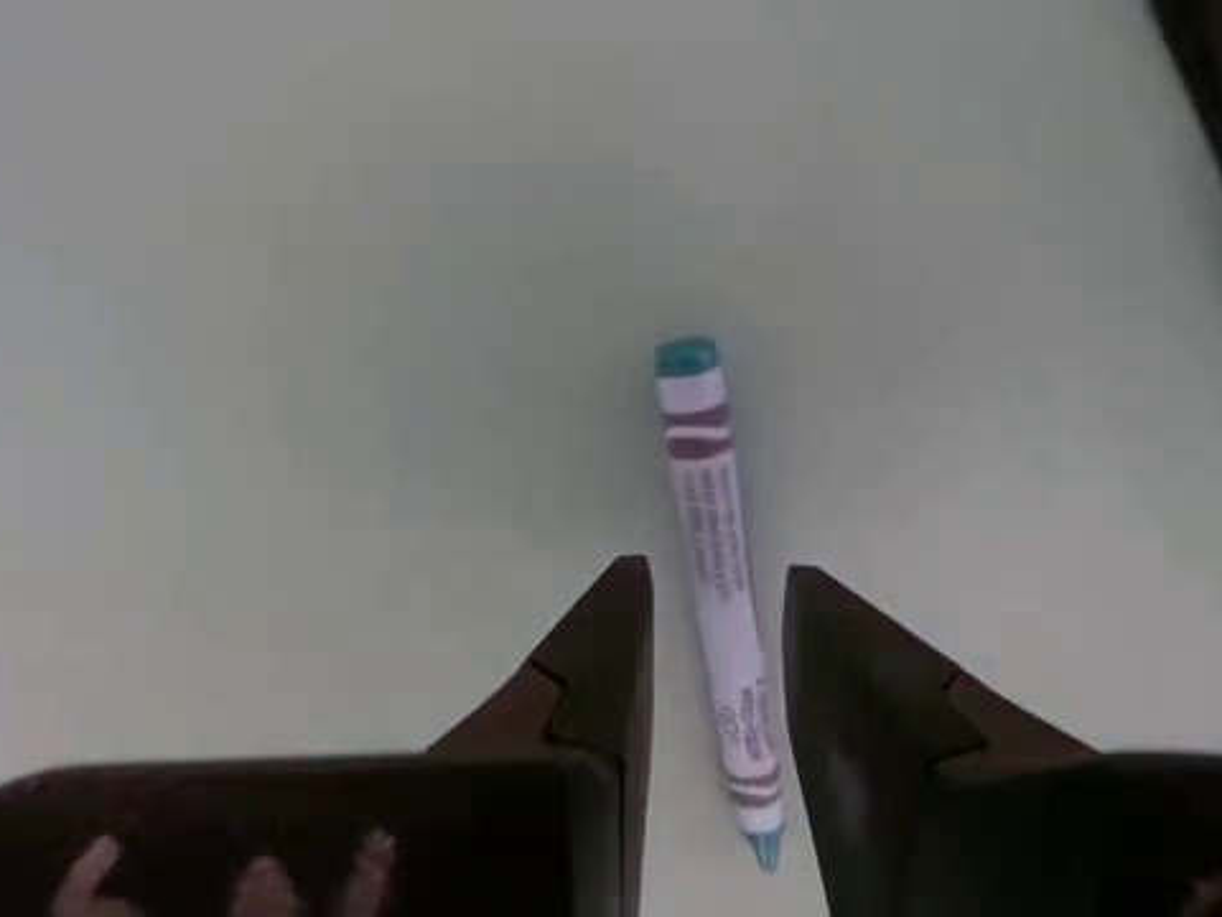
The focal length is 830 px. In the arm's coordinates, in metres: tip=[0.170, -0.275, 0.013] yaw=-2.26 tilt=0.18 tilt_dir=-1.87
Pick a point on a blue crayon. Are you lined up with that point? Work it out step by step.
Blue crayon: at (698, 459)
Where the gripper would land: (697, 557)
Gap right in the picture ≈ -0.001 m
Gap up in the picture ≈ 0.016 m
Picture right, in the arm's axes = (cos(yaw), sin(yaw)) = (cos(-2.26), sin(-2.26)) = (-0.636, -0.772)
Picture up, in the arm's axes = (-sin(yaw), cos(yaw)) = (0.772, -0.636)
Move = gap right * picture right + gap up * picture up = -0.001 * (-0.636, -0.772) + 0.016 * (0.772, -0.636) = (0.013, -0.009) m
New position = tip + move = (0.170, -0.275) + (0.013, -0.009) = (0.183, -0.284) m
Length of the move = sqrt(0.013^2 + (-0.009)^2) = 0.016 m
Lined up (within 0.02 m)? 0.016 < 0.02, so yes
